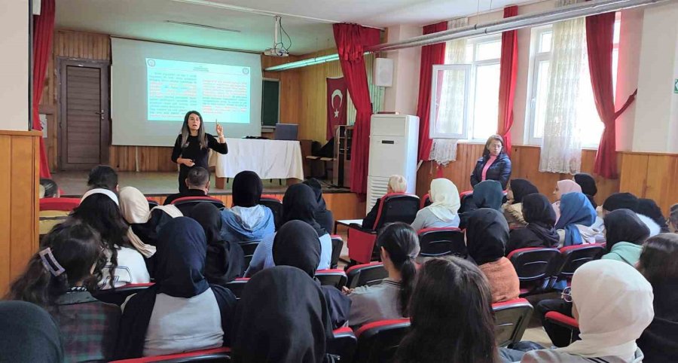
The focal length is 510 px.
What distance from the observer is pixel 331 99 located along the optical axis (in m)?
9.84

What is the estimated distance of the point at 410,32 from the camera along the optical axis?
773 centimetres

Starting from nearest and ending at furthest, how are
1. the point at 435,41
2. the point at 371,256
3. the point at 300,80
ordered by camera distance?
the point at 371,256, the point at 435,41, the point at 300,80

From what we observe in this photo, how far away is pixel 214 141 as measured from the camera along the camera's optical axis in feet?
18.0

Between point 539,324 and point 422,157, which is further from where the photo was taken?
point 422,157

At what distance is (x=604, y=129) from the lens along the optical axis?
5.51 meters

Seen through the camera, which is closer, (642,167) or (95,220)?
(95,220)

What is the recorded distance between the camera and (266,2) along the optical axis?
661 cm

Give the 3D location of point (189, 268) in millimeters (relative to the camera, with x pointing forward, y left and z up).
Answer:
(1799, 526, -306)

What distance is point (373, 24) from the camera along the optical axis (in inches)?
302

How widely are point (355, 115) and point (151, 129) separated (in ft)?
13.0

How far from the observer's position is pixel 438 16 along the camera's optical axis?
7.10 meters

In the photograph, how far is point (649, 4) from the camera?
15.5 feet

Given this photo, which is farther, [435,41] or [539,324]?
[435,41]

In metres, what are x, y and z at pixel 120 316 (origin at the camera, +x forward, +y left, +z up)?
(1.79, 0.77, -0.47)

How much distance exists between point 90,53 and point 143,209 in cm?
789

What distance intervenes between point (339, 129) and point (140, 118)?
158 inches

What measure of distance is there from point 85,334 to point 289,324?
743 mm

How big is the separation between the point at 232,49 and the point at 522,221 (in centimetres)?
817

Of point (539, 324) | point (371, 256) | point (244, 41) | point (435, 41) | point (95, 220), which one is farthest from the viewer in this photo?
point (244, 41)

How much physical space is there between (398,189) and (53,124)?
747 centimetres

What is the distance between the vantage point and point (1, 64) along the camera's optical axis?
3256 millimetres

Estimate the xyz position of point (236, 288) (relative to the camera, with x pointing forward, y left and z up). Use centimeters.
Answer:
(247, 50, -52)
